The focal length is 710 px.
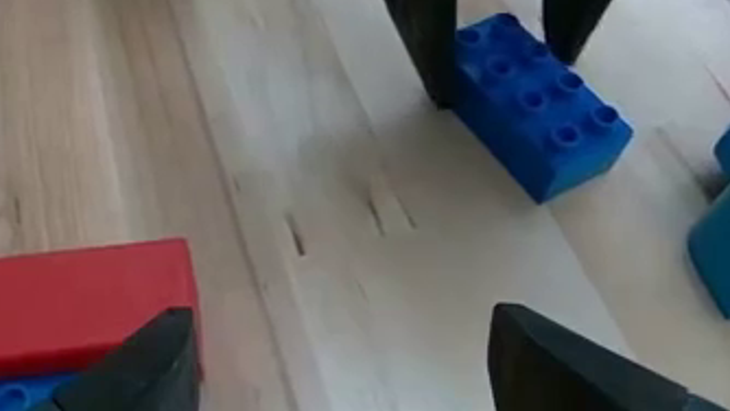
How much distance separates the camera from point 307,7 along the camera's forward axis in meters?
0.28

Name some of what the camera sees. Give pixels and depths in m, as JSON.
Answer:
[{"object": "red brick", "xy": [71, 307], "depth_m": 0.168}]

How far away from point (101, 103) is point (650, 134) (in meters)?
0.19

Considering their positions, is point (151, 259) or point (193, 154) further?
point (193, 154)

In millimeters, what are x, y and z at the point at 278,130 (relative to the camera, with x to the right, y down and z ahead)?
(-30, -26, 245)

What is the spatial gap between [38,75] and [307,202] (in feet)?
0.37

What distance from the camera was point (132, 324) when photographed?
16.7 centimetres

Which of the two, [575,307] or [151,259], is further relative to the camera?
[575,307]

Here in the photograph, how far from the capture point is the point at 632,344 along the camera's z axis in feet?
0.70

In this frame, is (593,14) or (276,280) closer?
(276,280)

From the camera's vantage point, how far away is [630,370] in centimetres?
8.5

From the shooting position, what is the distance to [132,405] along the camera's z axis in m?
0.07

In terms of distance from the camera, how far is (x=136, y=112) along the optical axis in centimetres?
24.3

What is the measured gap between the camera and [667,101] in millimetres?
271

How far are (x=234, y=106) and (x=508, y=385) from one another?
0.573 ft

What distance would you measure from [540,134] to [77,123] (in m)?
0.15

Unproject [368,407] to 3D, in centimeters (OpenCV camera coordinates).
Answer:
(0.0, 5.5, 19.4)

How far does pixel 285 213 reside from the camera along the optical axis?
226mm
